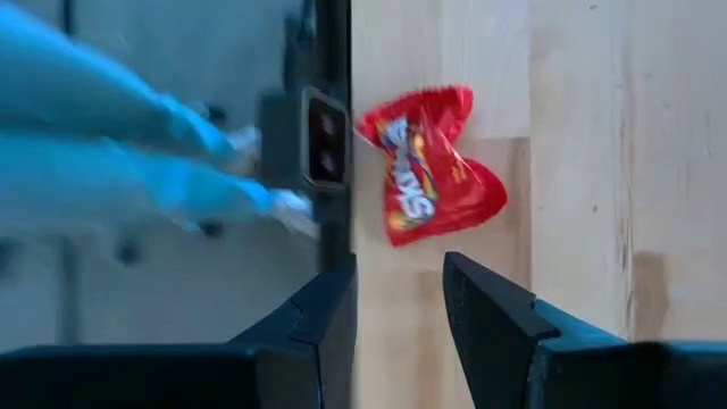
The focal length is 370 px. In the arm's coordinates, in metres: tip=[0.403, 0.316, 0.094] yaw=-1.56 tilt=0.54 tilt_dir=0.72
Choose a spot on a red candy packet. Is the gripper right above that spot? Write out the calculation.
Red candy packet: pixel (429, 166)
Going straight down, the gripper lands at: (454, 245)
Error right in the image ~ -0.008 m
Error up in the image ~ 0.039 m
Image right, in the arm's axes = (cos(yaw), sin(yaw)) = (cos(-1.56), sin(-1.56)) = (0.011, -1.000)
Image up, in the arm's axes = (-sin(yaw), cos(yaw)) = (1.000, 0.011)
Move = error right * image right + error up * image up = -0.008 * (0.011, -1.000) + 0.039 * (1.000, 0.011) = (0.039, 0.008) m
Goal = tip + move = (0.403, 0.316) + (0.039, 0.008) = (0.442, 0.324) m
Length of the move = sqrt(0.039**2 + 0.008**2) = 0.040 m
Lined up (within 0.02 m)? 0.040 >= 0.02, so no
